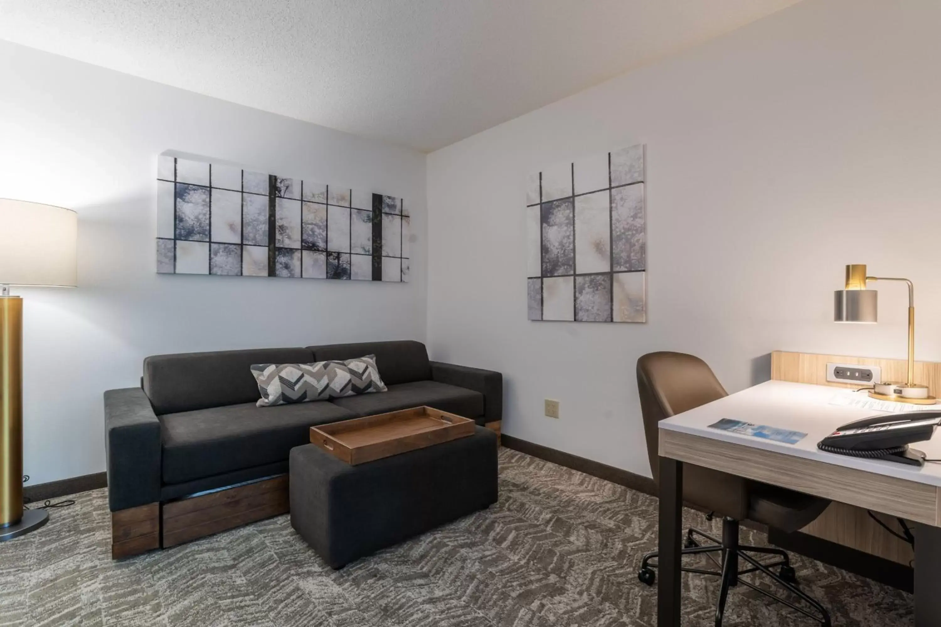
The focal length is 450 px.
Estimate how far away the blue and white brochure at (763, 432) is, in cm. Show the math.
Edges: (714, 423), (802, 439)
Actual size ~ 24.0 cm
Apparent size = sqrt((802 - 714)**2 + (439 - 423)**2) = 89 px
Depth = focal length * actual size / apparent size = 450 * 24.0 / 89 = 121.3 cm
